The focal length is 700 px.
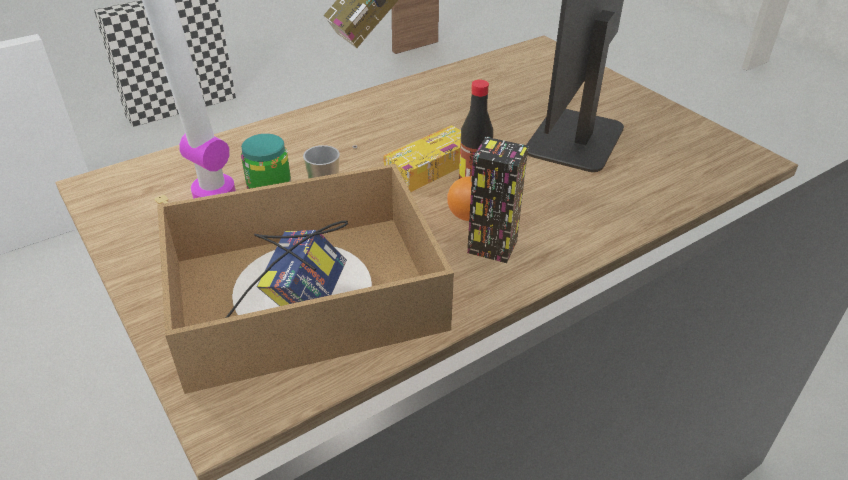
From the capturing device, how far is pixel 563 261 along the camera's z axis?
121.6cm

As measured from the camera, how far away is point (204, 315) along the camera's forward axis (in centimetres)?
110.5

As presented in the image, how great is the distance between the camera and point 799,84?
11.667 feet

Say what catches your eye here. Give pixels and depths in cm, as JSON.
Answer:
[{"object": "jar", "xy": [265, 161], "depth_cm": 123.9}, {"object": "monitor", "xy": [568, 75], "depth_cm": 126.6}]

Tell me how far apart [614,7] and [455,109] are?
40.6 centimetres

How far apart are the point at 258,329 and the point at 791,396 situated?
130.2cm

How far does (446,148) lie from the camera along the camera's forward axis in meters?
1.40

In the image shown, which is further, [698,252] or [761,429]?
[761,429]

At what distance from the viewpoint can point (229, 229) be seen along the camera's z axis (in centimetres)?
119.6

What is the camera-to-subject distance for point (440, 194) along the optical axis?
1367 mm

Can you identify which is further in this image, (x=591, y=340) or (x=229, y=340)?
(x=229, y=340)

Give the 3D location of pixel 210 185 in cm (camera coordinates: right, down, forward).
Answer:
(-39.7, -10.1, 130.4)

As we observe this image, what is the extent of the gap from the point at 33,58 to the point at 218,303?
5.127 ft

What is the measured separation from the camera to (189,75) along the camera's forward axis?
116.3cm

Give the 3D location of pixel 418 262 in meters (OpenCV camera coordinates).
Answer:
(-0.009, 0.038, 1.171)

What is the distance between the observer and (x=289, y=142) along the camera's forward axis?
4.955ft

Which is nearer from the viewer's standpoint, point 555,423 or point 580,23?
point 555,423

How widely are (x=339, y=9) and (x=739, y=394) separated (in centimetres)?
111.3
